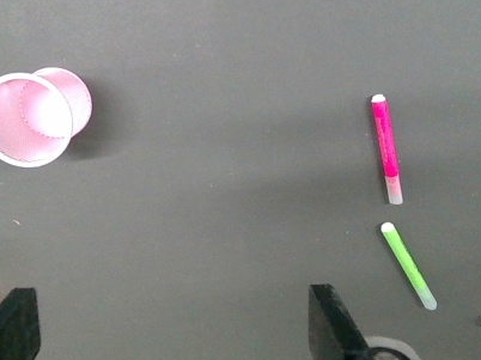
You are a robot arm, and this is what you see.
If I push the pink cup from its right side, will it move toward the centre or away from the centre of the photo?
Away from the centre.
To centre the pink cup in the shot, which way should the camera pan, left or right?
Left.
